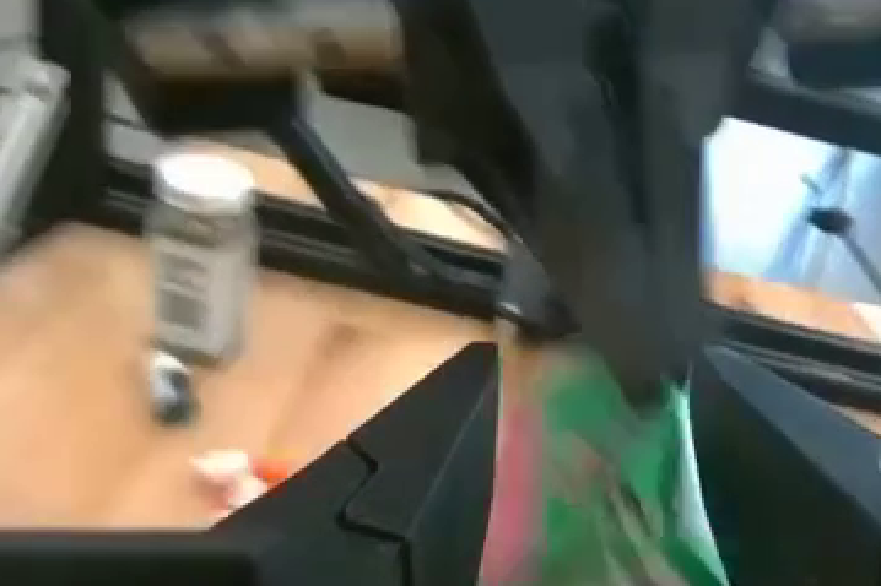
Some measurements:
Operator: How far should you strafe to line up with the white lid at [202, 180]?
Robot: 187 mm to the left.
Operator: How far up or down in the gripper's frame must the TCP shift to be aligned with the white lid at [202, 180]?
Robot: 63 mm down.
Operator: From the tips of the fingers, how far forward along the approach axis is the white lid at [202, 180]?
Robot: 306 mm.
